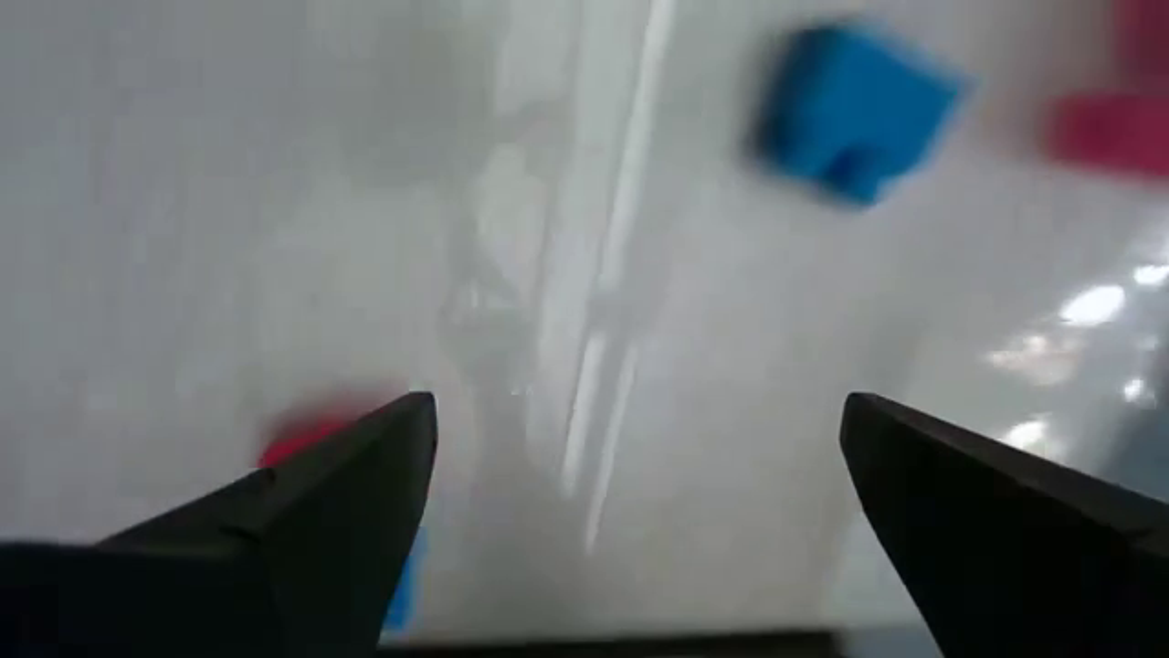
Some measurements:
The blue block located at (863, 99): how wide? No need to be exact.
0.07 m.
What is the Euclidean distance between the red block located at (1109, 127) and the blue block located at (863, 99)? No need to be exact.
0.13 m.
